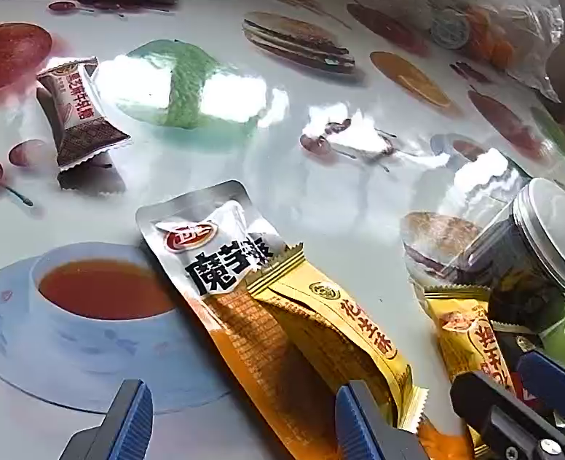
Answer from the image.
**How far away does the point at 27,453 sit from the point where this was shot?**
Around 10.8 centimeters.

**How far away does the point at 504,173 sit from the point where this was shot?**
Around 32.9 centimeters.

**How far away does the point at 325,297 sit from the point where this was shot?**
Around 15.5 centimeters.

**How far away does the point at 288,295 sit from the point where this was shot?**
Around 14.9 centimeters.

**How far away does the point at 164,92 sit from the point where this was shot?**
Around 23.3 centimeters.

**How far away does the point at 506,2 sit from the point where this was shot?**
Around 41.7 centimeters.

